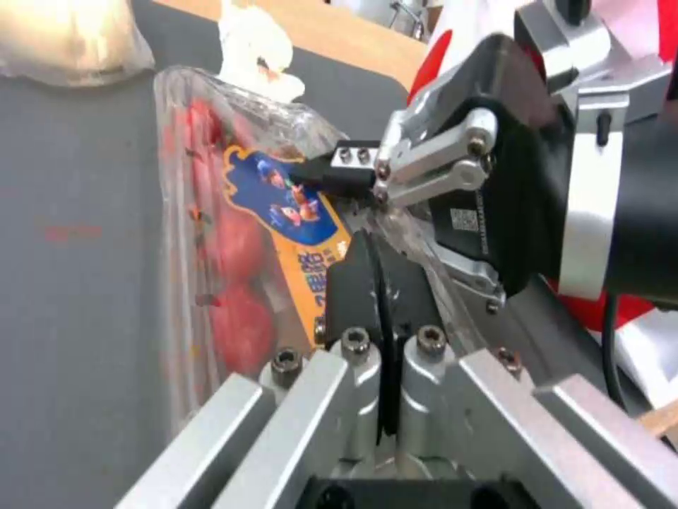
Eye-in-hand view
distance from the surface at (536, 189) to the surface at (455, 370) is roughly 5.9 centimeters
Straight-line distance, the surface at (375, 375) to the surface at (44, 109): 21.1 centimeters.
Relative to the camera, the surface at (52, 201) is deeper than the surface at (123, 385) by 3.4 centimeters.
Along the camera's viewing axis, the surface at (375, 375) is 8.9 centimeters out.
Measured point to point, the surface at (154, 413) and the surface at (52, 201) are 9.4 centimeters apart.
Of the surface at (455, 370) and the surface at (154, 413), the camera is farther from the surface at (154, 413).
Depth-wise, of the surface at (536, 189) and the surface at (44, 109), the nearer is the surface at (536, 189).
